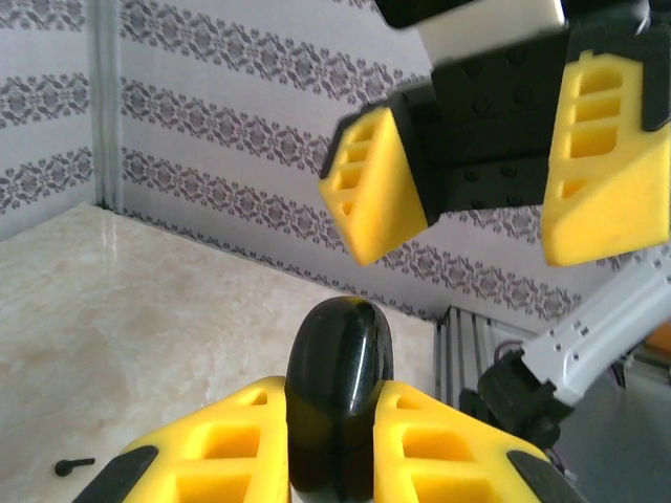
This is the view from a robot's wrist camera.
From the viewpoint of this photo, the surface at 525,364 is 43.8 cm away.
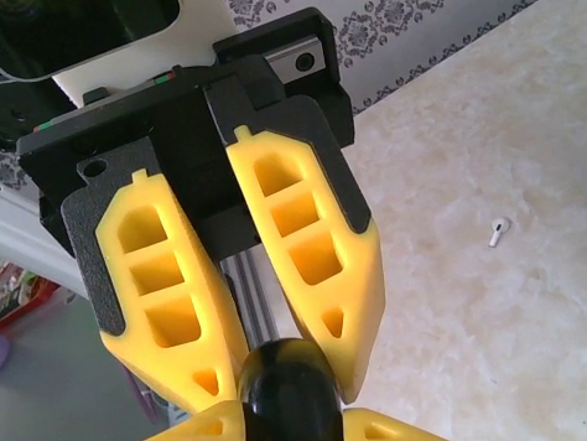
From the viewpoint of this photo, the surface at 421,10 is 72.4 cm away.
